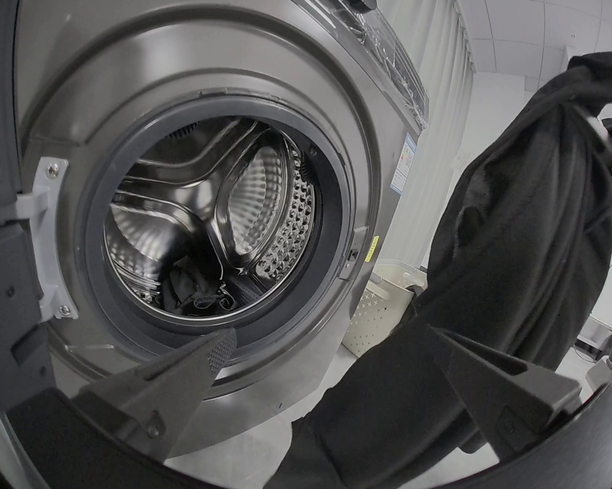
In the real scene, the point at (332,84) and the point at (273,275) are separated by 0.46 metres, point to point.
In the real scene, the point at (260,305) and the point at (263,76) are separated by 0.33 metres, point to point.
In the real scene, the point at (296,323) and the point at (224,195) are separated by 0.33 metres, point to point.
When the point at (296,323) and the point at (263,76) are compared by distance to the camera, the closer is the point at (263,76).
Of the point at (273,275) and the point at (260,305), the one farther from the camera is the point at (273,275).
